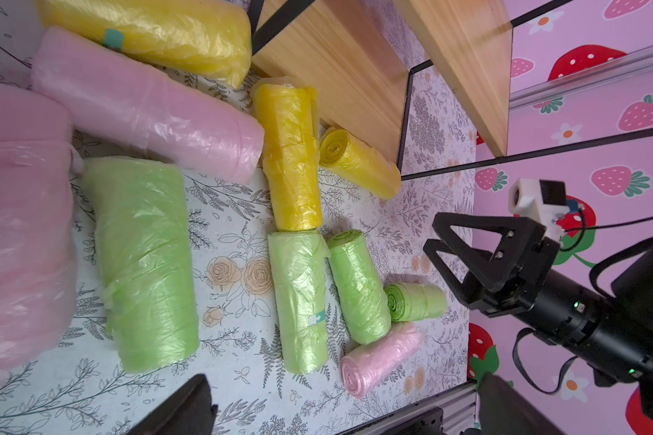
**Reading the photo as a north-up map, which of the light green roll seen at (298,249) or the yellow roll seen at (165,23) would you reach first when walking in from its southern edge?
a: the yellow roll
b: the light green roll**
b

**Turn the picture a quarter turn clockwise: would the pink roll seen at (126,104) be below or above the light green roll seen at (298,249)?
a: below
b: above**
b

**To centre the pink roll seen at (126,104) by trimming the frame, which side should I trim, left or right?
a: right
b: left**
a

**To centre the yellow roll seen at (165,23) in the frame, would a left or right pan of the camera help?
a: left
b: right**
a

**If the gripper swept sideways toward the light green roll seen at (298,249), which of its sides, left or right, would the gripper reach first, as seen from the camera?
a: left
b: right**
b

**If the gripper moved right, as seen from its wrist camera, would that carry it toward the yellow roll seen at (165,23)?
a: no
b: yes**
a

